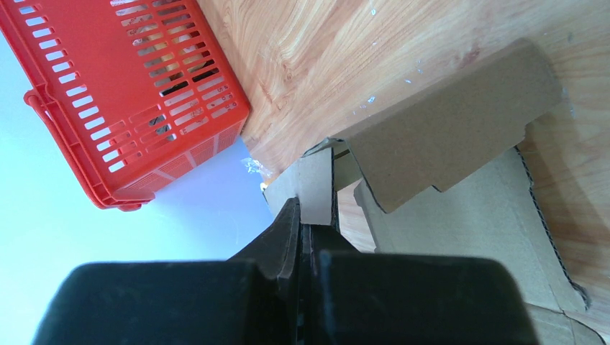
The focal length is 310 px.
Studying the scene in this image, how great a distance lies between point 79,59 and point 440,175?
0.460 m

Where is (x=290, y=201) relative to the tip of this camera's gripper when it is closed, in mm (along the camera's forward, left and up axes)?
(-15, -1, 5)

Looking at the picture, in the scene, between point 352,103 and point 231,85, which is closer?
point 352,103

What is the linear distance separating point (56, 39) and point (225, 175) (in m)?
0.408

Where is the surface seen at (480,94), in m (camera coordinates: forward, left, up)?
(0.095, -0.055, 0.024)

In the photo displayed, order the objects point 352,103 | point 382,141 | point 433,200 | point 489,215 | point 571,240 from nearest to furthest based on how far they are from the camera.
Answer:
point 382,141, point 571,240, point 489,215, point 433,200, point 352,103

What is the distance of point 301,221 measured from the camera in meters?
0.112

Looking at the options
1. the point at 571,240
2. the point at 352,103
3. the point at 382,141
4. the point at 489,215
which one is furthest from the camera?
the point at 352,103

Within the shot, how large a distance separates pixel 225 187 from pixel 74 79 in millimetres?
389

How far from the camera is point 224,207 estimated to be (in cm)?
72.1

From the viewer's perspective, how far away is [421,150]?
0.295 feet

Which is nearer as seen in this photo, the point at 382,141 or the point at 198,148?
the point at 382,141

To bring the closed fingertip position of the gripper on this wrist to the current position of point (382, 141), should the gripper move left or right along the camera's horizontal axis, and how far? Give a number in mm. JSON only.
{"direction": "right", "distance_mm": 29}

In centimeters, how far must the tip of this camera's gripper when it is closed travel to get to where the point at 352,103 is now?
10.5

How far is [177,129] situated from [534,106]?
1.351 ft

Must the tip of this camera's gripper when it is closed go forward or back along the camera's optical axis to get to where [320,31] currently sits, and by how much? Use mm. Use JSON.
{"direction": "forward", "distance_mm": 62}

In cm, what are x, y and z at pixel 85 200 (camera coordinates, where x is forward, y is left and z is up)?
(64.4, 45.6, -6.2)

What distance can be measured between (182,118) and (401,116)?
0.399m

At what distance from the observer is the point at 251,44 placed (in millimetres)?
346

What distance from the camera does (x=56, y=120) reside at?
365 mm

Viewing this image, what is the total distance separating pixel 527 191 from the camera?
0.126 meters

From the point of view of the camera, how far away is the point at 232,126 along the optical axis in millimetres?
476

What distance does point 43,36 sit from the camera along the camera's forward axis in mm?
375

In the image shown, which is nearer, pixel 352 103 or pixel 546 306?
pixel 546 306

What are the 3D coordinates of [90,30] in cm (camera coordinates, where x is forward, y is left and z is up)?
(39.5, 27.4, 18.1)

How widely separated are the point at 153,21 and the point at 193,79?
94 millimetres

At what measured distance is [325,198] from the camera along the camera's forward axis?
0.104 metres
